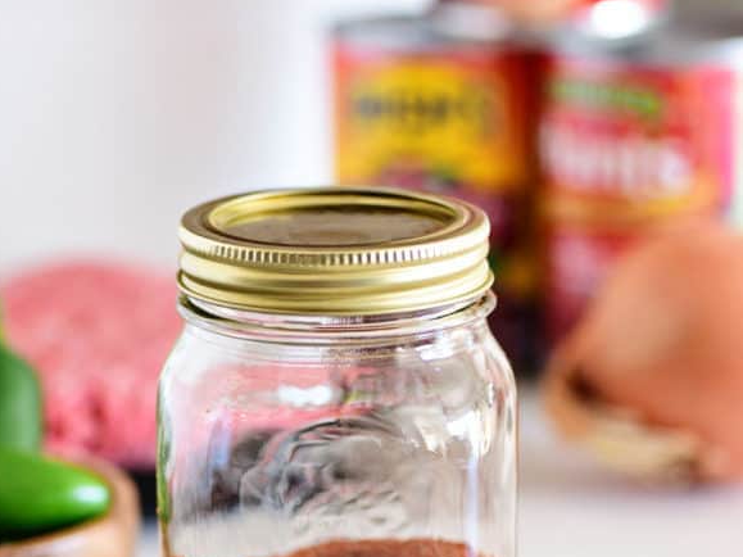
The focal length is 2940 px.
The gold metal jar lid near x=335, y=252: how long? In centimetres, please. 6.8 centimetres
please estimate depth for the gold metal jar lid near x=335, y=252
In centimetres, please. 64.4 centimetres
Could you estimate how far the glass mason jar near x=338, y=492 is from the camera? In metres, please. 0.725 metres
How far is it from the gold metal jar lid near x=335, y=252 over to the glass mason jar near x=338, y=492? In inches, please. 3.9 inches
